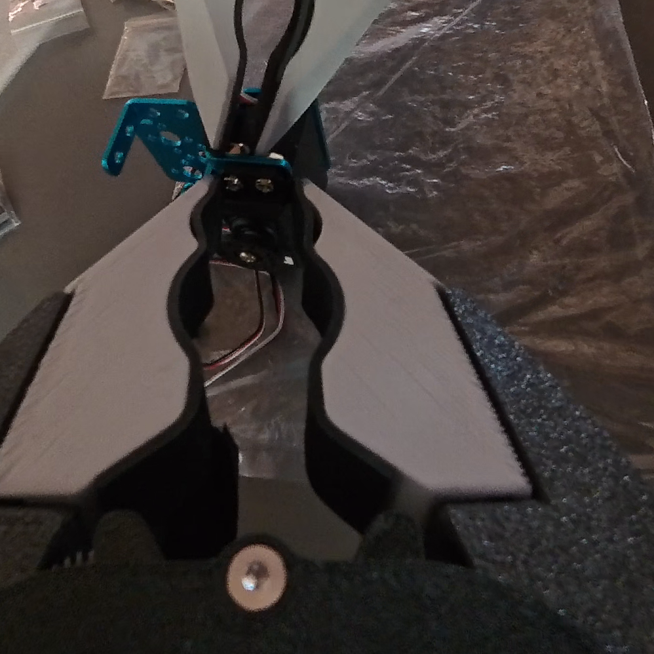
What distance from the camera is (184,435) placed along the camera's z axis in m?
0.07

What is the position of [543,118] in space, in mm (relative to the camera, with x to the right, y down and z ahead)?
(79, -79, 196)

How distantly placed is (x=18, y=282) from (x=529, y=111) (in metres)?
0.21

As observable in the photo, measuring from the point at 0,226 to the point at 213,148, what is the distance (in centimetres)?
13.3

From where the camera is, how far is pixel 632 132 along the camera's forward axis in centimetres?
19.0

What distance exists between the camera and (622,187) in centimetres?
18.4

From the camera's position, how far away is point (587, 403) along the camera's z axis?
16.5cm

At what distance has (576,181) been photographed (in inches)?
7.37

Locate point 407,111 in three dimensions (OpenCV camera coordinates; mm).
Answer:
(31, -89, 206)

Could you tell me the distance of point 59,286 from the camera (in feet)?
0.66

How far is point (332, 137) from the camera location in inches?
8.11

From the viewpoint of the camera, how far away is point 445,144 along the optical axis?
199 mm

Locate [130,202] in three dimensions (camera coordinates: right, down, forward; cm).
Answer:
(-8.4, -5.4, 20.9)

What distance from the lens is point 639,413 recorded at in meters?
0.16
